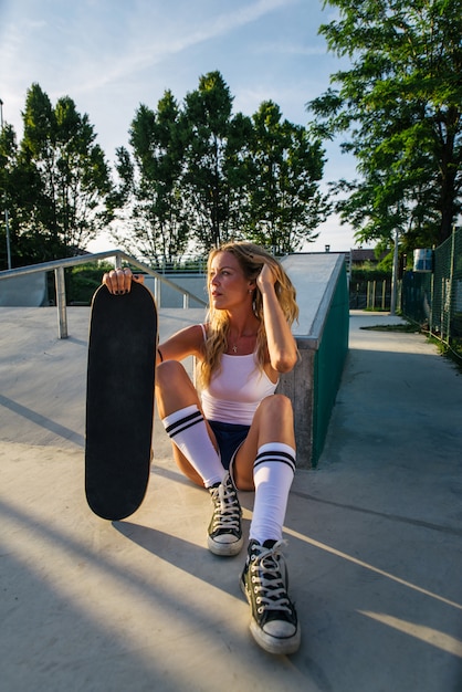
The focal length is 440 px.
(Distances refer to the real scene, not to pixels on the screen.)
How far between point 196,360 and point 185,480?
661mm

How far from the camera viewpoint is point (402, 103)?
1248cm

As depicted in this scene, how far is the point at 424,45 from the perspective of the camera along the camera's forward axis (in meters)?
11.9

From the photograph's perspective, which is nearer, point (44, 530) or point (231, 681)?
point (231, 681)

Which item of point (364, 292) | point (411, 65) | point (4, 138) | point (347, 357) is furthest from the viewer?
point (364, 292)

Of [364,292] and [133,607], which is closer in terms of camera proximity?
[133,607]

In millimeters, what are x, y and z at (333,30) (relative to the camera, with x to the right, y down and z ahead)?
(3228, -9963, 13891)

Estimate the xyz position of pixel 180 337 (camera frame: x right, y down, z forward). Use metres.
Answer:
(-0.24, -0.04, 2.14)

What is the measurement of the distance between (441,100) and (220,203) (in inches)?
520

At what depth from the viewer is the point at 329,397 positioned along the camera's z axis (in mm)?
3350

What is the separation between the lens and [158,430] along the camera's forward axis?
119 inches

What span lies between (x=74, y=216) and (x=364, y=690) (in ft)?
74.7

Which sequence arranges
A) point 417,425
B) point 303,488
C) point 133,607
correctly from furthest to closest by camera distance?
1. point 417,425
2. point 303,488
3. point 133,607

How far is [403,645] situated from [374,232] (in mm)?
14582

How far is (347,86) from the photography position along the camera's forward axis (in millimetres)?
13414

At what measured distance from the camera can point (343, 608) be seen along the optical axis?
1.38 metres

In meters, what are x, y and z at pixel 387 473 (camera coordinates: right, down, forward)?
(0.87, 0.71, 2.43)

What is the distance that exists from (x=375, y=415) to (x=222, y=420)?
1950 mm

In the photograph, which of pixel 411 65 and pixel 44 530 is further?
pixel 411 65

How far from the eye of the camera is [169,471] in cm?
245

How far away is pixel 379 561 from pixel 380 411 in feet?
7.04

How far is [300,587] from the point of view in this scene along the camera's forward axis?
4.89ft

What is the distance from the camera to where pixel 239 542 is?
167 cm
